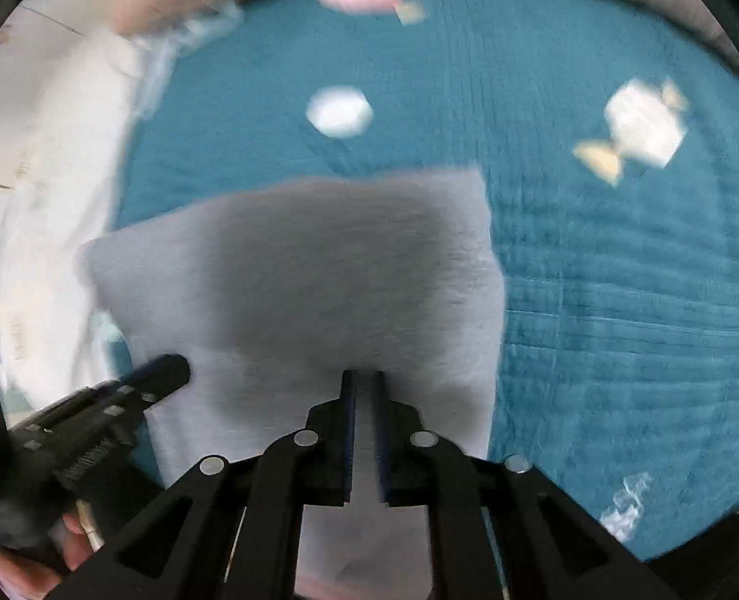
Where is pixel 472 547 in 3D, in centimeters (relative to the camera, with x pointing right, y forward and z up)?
(2.1, 4.2, -4.8)

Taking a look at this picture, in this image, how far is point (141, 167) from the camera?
246 millimetres

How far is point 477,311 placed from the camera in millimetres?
152

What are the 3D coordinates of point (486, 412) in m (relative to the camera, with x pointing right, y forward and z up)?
(0.064, 0.148, -0.061)

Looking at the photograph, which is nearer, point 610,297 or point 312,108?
point 610,297

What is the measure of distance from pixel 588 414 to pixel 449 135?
186mm

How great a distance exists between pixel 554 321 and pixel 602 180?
0.096m

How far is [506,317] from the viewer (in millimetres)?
150

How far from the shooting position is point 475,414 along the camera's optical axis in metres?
0.149

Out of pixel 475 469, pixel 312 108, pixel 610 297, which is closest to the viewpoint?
pixel 475 469

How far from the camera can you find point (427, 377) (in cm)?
15.3

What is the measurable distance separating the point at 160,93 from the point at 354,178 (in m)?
0.338

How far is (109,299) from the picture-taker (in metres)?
0.225

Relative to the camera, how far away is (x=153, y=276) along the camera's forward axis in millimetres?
210

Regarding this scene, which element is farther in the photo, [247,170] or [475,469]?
[247,170]

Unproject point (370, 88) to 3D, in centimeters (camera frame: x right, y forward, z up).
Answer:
(0.2, 18.1, 15.4)

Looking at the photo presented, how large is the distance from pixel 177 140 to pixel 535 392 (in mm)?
363

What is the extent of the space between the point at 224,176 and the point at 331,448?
8.58 inches

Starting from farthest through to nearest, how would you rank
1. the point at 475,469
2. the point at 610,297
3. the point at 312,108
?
the point at 312,108
the point at 610,297
the point at 475,469

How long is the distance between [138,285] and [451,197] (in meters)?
0.265

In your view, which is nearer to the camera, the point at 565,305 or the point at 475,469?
the point at 475,469

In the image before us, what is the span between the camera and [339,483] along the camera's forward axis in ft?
0.214

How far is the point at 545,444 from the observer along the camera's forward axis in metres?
0.136
